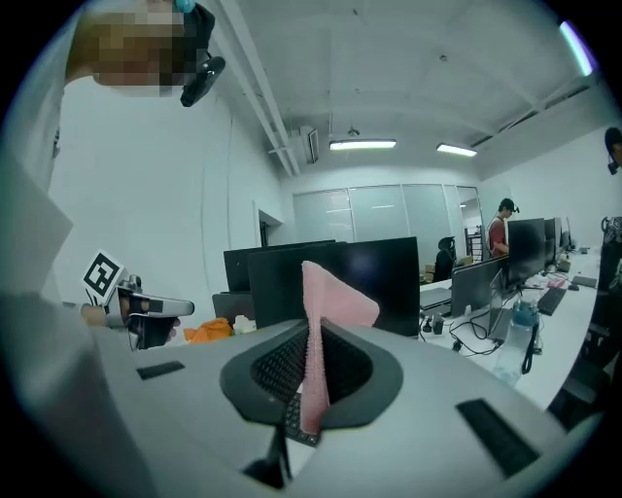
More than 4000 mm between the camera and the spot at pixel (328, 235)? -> no
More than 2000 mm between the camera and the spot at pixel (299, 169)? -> yes
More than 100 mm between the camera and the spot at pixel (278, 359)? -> no
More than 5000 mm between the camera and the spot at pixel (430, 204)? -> no
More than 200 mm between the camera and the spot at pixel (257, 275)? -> yes
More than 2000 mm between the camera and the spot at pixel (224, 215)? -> no
